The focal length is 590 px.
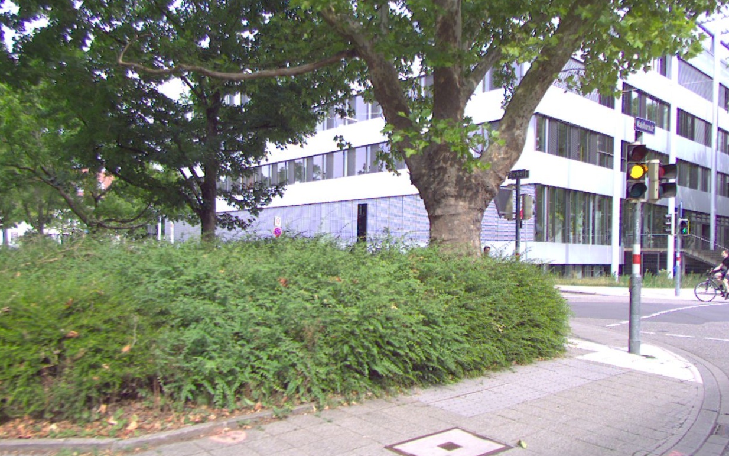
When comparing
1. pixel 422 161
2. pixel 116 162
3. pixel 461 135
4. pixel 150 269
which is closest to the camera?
pixel 150 269

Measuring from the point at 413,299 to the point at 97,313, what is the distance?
3.24 m

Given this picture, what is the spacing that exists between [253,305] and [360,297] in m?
1.18

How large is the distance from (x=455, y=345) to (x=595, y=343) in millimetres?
4138

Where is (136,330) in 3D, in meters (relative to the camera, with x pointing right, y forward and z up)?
(-1.96, 4.89, -0.84)

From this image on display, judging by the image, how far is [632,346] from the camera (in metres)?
9.57

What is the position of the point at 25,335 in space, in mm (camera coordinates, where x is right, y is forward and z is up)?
(-2662, 4423, -808)

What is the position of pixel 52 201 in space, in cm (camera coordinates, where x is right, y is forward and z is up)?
(-1749, 3201, 143)

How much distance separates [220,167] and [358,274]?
12.2 m

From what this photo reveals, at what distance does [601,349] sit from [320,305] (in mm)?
5269

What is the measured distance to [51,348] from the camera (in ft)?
14.5

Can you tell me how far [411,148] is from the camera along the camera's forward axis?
721 cm

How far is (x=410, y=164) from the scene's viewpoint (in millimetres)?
8490

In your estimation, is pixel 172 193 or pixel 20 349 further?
pixel 172 193

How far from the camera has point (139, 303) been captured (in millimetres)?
5259

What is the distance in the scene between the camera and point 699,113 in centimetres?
4987

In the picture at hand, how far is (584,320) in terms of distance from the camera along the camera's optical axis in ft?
45.3

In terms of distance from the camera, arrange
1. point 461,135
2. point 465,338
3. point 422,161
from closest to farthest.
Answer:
point 465,338 < point 461,135 < point 422,161

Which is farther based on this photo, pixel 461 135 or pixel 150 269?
pixel 461 135

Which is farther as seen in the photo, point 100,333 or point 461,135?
point 461,135

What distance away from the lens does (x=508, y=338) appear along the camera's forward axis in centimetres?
745

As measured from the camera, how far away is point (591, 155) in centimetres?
3771

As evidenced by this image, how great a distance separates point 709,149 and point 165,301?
5550cm
